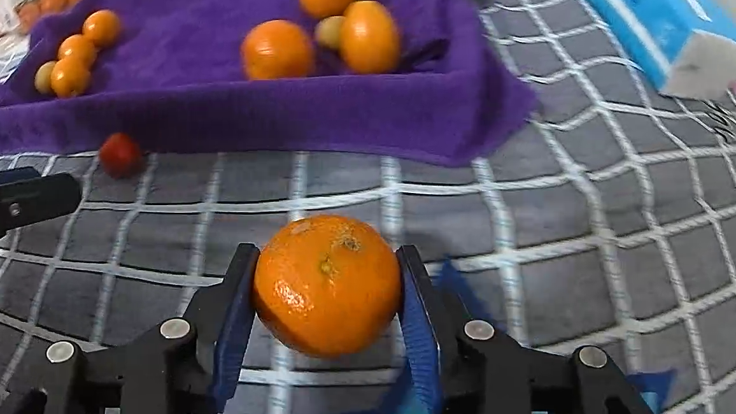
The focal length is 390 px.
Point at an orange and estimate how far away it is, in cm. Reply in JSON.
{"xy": [328, 278], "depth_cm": 9.4}
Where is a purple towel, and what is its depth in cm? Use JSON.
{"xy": [172, 109], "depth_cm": 18.2}
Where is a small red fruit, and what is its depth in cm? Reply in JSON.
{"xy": [120, 151], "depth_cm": 18.5}
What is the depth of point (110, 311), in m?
0.14
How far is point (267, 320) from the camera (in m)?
0.10
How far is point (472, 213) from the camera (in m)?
0.15
